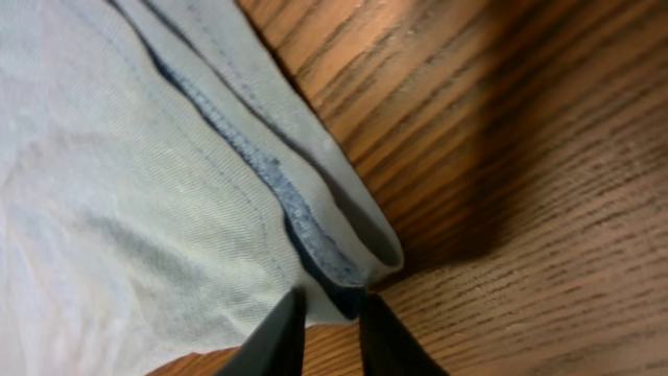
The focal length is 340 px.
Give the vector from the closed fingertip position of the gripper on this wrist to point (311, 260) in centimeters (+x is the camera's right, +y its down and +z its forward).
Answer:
(-0.5, -1.3, 0.4)

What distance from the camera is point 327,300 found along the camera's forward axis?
0.338ft

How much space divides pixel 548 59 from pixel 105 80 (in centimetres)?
11.2

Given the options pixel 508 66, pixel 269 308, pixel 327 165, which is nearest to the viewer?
pixel 508 66

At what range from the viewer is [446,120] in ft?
0.24

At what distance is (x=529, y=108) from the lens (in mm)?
66

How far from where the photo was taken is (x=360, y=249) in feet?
0.30

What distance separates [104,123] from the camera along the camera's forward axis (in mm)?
105

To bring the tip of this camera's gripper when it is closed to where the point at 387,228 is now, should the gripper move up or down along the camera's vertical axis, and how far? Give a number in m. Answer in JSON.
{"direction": "up", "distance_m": 0.024}

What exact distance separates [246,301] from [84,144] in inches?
3.00

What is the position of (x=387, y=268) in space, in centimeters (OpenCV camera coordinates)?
(1.6, 2.3, 9.3)

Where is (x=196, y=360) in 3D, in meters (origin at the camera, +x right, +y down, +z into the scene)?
(-0.061, 0.079, 0.153)

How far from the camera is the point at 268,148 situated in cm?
8.8

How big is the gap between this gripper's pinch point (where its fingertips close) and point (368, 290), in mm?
13

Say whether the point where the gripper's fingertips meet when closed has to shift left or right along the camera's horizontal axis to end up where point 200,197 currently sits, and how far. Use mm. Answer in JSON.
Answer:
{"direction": "left", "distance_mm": 40}

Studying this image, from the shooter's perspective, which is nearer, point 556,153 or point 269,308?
point 556,153

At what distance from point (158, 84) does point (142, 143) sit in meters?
0.02

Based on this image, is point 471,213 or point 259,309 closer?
point 471,213

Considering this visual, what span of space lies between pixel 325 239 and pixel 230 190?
0.03m

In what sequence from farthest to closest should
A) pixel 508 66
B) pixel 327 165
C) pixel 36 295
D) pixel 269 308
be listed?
pixel 36 295 → pixel 269 308 → pixel 327 165 → pixel 508 66

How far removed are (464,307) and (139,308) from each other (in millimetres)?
132

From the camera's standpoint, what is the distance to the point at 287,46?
77mm

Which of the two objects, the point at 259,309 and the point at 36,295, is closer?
the point at 259,309

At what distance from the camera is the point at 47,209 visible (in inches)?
5.37

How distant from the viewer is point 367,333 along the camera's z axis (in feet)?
0.27

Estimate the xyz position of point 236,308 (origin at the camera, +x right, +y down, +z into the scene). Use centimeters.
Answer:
(-3.4, 4.3, 12.1)

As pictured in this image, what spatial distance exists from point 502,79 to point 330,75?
0.04 m
